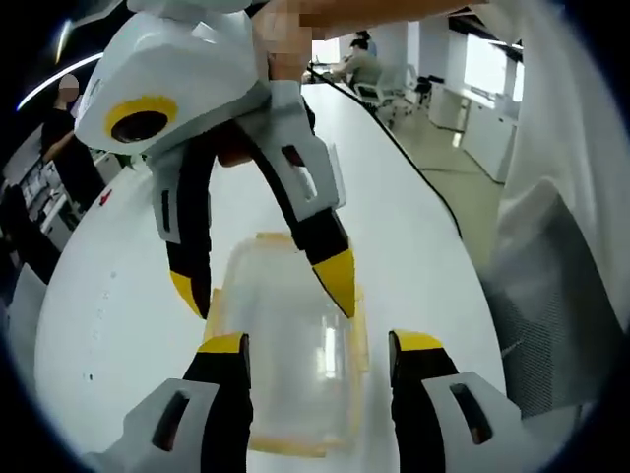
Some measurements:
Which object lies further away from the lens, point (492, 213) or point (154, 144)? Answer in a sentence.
Of point (492, 213) and point (154, 144), the one with the larger depth is point (492, 213).

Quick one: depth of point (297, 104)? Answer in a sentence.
Point (297, 104) is at a depth of 78mm.

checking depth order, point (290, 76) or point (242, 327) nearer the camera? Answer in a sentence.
Between point (290, 76) and point (242, 327), the one more in the foreground is point (290, 76).

